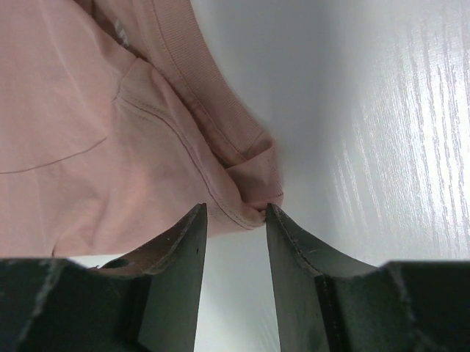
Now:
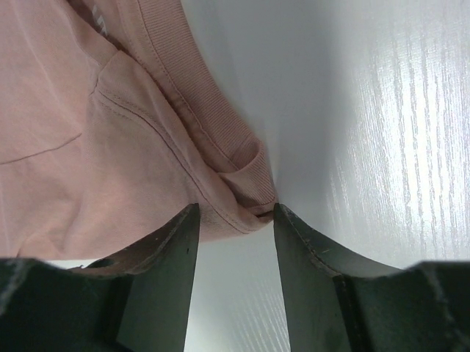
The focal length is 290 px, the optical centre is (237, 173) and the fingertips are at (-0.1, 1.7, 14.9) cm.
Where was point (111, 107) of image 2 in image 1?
[133, 110]
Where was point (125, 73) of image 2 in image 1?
[144, 79]
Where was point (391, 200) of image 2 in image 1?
[400, 191]
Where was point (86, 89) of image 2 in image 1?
[109, 95]
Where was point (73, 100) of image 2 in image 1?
[98, 107]
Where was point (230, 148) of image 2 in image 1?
[243, 146]
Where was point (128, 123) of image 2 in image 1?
[148, 124]
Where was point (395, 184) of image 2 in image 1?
[404, 175]
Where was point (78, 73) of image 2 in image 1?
[102, 82]
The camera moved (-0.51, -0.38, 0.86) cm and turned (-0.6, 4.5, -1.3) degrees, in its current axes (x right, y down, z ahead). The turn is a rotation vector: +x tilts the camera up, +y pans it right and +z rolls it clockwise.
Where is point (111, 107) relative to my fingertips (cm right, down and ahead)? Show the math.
Match in image 1: (133, 110)
Lens distortion: small
Without the rotation = (133, 110) rotated by (0.6, -4.5, 1.3) degrees = (108, 102)
Disparity in y = 102 - 107 = -5 px, too small to triangulate
Depth by eye: about 14.3 cm
Right of the camera = (x - centre x) * depth / focal length = (111 - 237) * 14.3 / 290 = -6.2 cm
Down from the camera = (y - centre y) * depth / focal length = (107 - 173) * 14.3 / 290 = -3.3 cm
Offset = (right, down, depth) - fingertips = (-6.2, -3.3, 14.3) - (-0.1, 1.7, 14.9) = (-6.1, -5.0, -0.6) cm
Between the fingers? no
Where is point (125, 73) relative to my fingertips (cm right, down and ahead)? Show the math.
Match in image 1: (144, 79)
Lens distortion: small
Without the rotation = (144, 79) rotated by (0.6, -4.5, 1.3) degrees = (120, 70)
Disparity in x = 120 - 125 = -5 px, too small to triangulate
Depth by eye: about 13.8 cm
Right of the camera = (x - centre x) * depth / focal length = (125 - 237) * 13.8 / 290 = -5.3 cm
Down from the camera = (y - centre y) * depth / focal length = (73 - 173) * 13.8 / 290 = -4.8 cm
Offset = (right, down, depth) - fingertips = (-5.3, -4.8, 13.8) - (-0.1, 1.7, 14.9) = (-5.2, -6.5, -1.1) cm
Between the fingers? no
